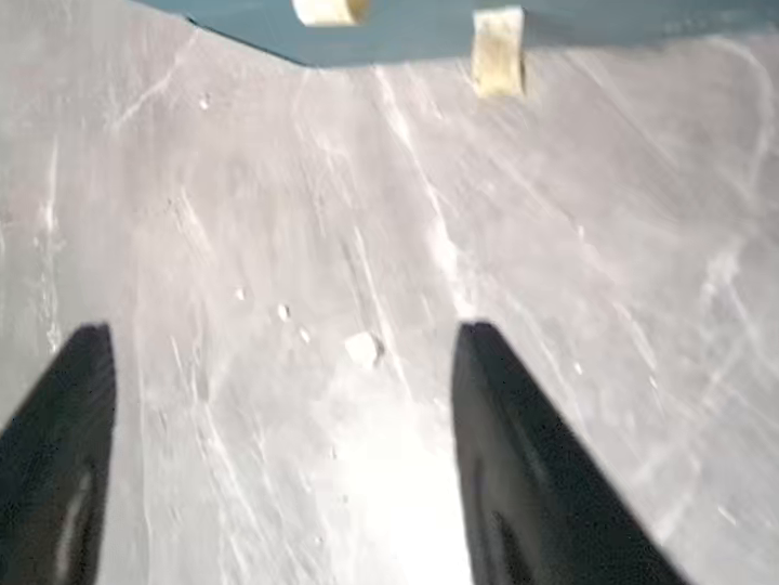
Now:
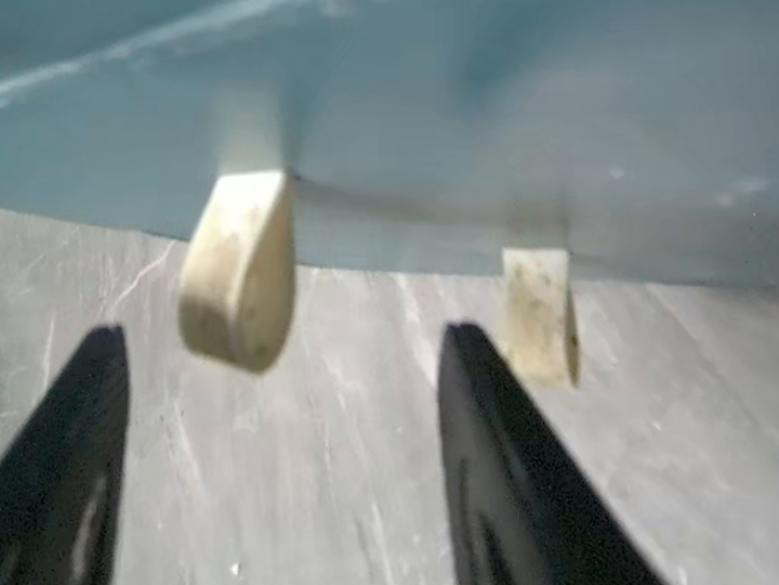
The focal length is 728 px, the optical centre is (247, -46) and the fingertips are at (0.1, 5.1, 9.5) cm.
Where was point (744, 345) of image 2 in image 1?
[631, 82]
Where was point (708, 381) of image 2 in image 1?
[605, 108]
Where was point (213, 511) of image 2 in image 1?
[219, 259]
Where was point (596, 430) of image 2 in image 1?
[527, 150]
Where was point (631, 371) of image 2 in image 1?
[554, 109]
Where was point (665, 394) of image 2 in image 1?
[576, 121]
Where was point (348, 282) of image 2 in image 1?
[334, 79]
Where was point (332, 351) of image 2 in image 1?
[321, 130]
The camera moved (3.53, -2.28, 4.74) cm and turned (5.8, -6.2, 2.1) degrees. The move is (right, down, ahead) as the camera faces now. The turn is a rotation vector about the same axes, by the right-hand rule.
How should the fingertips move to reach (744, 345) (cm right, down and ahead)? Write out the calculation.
Match in image 1: (631, 82)
Lens distortion: small
Corrected for the turn = (631, 82) rotated by (-5.8, 6.2, -2.1) degrees = (755, 154)
Parallax in y = 154 - 345 = -191 px
Pixels from centre = 154 - (-46) = 200 px
Depth = (focal length * move down - pixels from centre * move ahead) / parallax = (728 * (-2.28) - 200 * 4.74) / (-191) = (-1659.84 - 948) / (-191) = -2607.84 / (-191) = 13.7 cm
Right of the camera ≈ 9.4 cm
Down from the camera ≈ 6.9 cm
From the fingertips = (right, down, depth) - fingertips = (9.4, 6.9, 13.7) - (0.1, 5.1, 9.5) = (9.3, 1.8, 4.2) cm
Would closing now pinch that exact spot? no
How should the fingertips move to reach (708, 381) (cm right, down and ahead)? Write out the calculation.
Match in image 1: (605, 108)
Lens distortion: small
Corrected for the turn = (605, 108) rotated by (-5.8, 6.2, -2.1) degrees = (728, 184)
Parallax in y = 184 - 381 = -197 px
Pixels from centre = 184 - (-46) = 230 px
Depth = (focal length * move down - pixels from centre * move ahead) / parallax = (728 * (-2.28) - 230 * 4.74) / (-197) = (-1659.84 - 1090.2) / (-197) = -2750.04 / (-197) = 14.0 cm
Right of the camera ≈ 8.9 cm
Down from the camera ≈ 7.7 cm
From the fingertips = (right, down, depth) - fingertips = (8.9, 7.7, 14.0) - (0.1, 5.1, 9.5) = (8.8, 2.6, 4.5) cm
Would closing now pinch that exact spot? no
